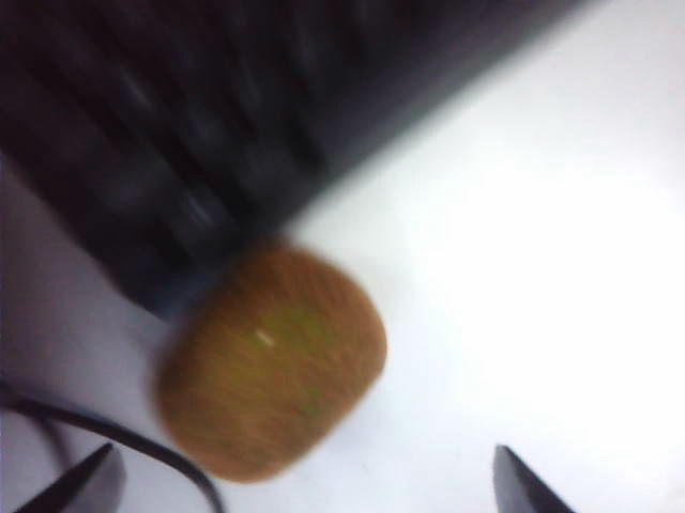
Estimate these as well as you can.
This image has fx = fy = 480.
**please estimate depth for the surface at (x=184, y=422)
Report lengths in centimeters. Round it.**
13 centimeters.

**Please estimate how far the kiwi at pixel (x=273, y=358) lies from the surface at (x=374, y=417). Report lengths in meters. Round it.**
0.07 meters.

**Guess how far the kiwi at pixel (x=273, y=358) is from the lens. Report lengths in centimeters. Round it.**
12 centimeters.

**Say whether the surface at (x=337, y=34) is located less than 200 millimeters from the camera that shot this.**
Yes.

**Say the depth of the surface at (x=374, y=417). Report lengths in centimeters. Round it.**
17 centimeters.

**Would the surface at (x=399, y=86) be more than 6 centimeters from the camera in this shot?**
Yes.

